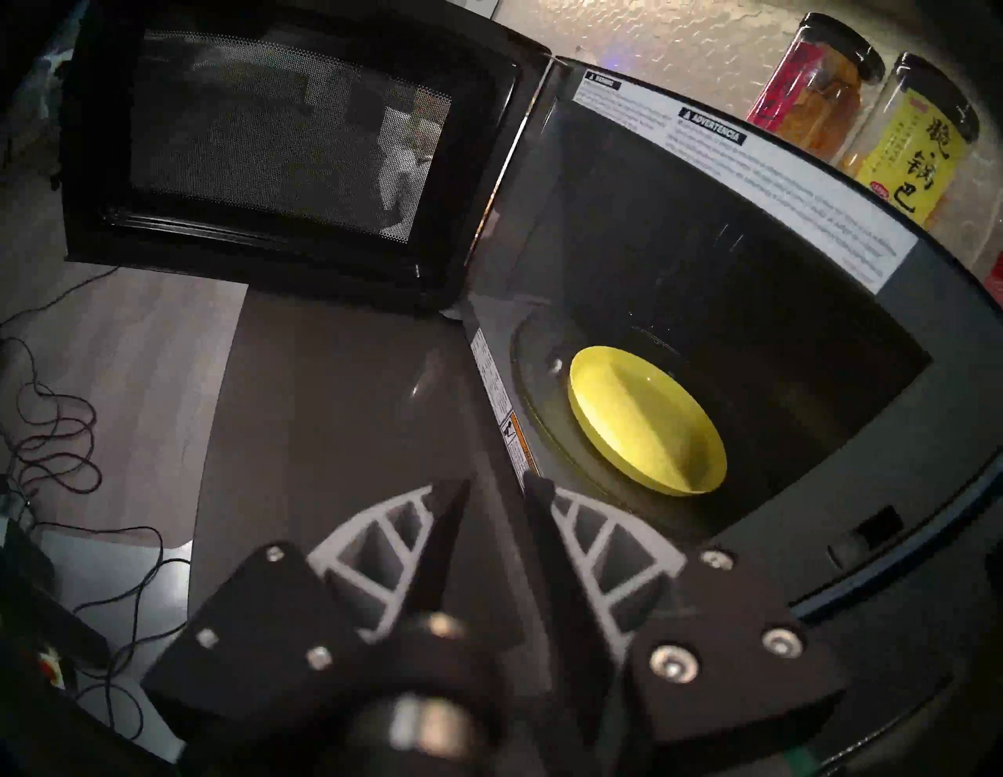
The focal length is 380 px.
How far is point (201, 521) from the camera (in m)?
0.217
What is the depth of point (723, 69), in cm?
52.2
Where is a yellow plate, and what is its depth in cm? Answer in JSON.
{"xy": [635, 414], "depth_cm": 37.1}
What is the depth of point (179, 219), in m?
0.311
